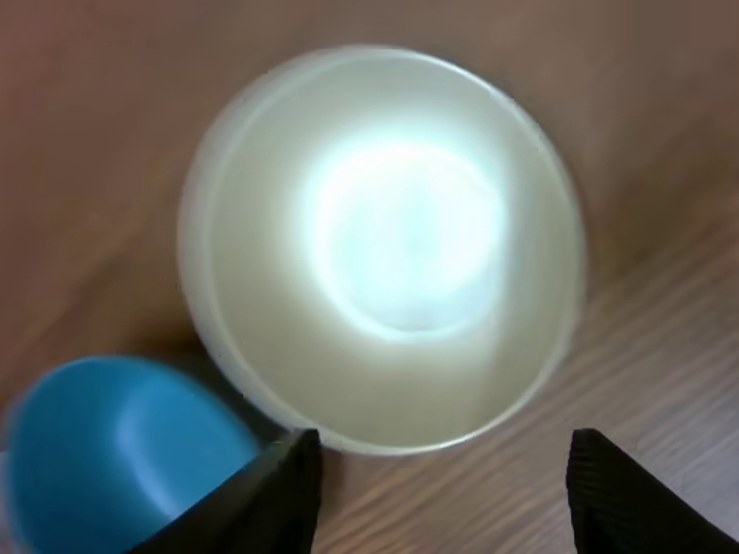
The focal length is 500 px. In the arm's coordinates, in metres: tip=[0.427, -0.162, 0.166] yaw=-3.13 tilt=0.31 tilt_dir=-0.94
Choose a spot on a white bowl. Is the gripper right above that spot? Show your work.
White bowl: pixel (382, 248)
Spot straight below the gripper: (498, 283)
Gap right in the picture ≈ -0.063 m
Gap up in the picture ≈ 0.017 m
Picture right, in the arm's axes = (cos(yaw), sin(yaw)) = (cos(-3.13), sin(-3.13)) = (-1.000, -0.012)
Picture up, in the arm's axes = (-sin(yaw), cos(yaw)) = (0.012, -1.000)
Move = gap right * picture right + gap up * picture up = -0.063 * (-1.000, -0.012) + 0.017 * (0.012, -1.000) = (0.063, -0.016) m
New position = tip + move = (0.427, -0.162) + (0.063, -0.016) = (0.490, -0.178) m
Distance to move = sqrt(0.063^2 + (-0.016)^2) = 0.065 m
Lined up (within 0.02 m)? 0.065 >= 0.02, so no
